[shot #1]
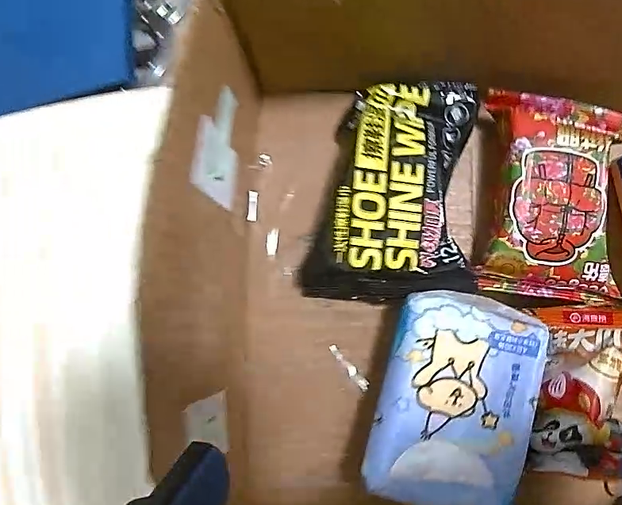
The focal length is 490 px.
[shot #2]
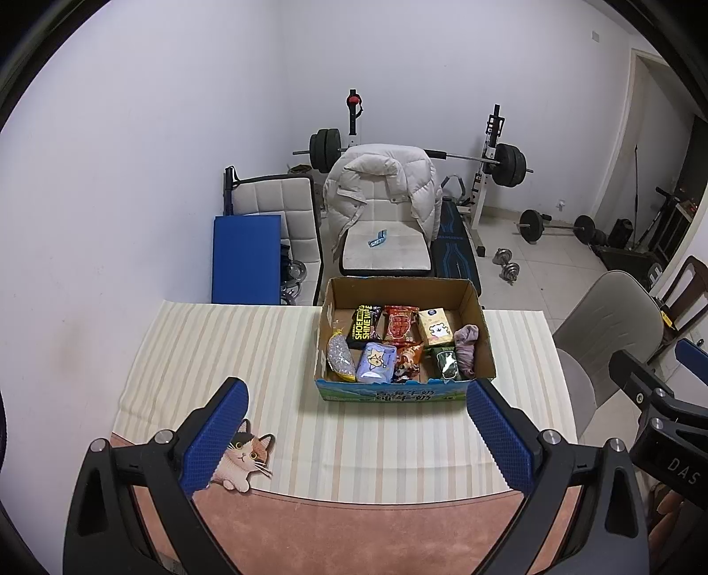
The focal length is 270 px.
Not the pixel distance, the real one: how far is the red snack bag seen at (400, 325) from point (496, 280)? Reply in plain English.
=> That's roughly 143.4 cm.
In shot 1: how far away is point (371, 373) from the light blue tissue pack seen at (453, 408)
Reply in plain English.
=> ~5.0 cm
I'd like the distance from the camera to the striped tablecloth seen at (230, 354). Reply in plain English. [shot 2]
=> Close to 62.0 cm.
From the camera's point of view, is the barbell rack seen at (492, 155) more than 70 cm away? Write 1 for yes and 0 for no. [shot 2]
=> 1
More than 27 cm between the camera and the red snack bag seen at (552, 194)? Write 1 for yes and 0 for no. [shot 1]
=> 0
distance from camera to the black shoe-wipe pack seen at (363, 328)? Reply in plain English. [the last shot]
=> Its depth is about 62.0 cm.
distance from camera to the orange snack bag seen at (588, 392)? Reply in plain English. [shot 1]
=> It's about 18.3 cm away.
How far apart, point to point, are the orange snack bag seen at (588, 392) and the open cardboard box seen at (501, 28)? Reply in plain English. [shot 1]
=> Roughly 17.1 cm.
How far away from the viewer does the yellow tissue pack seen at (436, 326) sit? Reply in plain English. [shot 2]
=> Roughly 59.0 cm from the viewpoint.
